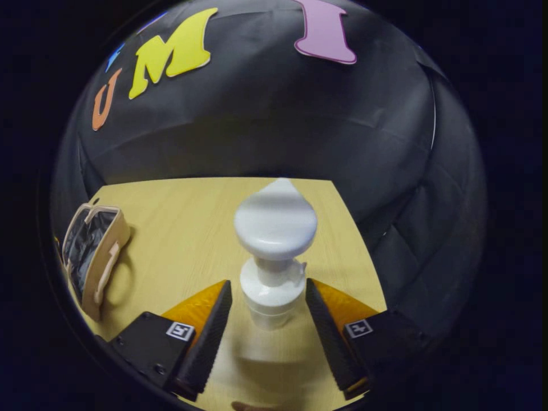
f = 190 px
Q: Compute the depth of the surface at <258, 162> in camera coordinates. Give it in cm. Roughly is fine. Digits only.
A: 57
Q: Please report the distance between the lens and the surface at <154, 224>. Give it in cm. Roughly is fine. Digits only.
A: 37
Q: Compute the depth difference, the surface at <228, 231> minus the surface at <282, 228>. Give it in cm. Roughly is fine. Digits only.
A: 27
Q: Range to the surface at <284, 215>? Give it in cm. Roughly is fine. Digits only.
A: 10
